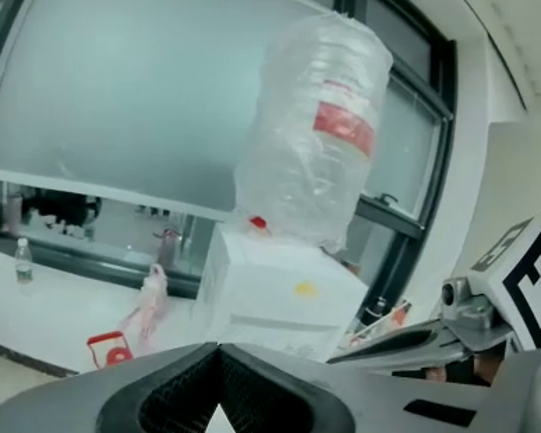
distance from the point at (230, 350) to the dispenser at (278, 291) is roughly 25 centimeters
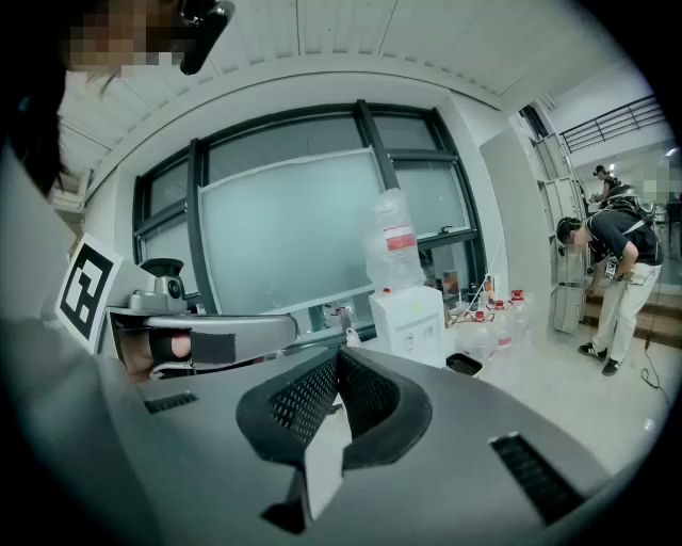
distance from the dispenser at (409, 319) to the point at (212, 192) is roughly 177 centimeters
